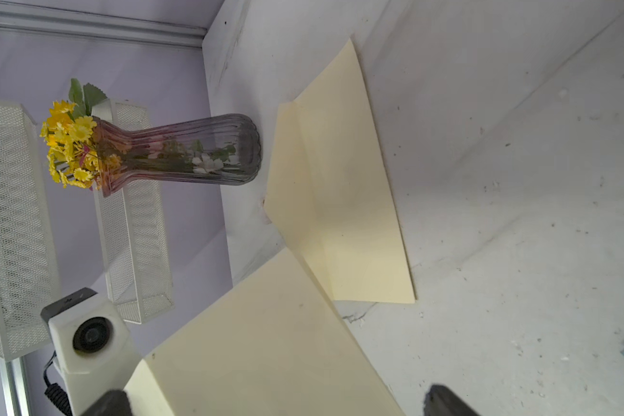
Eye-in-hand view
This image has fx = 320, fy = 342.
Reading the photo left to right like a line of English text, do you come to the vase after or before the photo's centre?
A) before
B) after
A) before
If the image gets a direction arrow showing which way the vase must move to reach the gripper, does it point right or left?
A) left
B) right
B) right
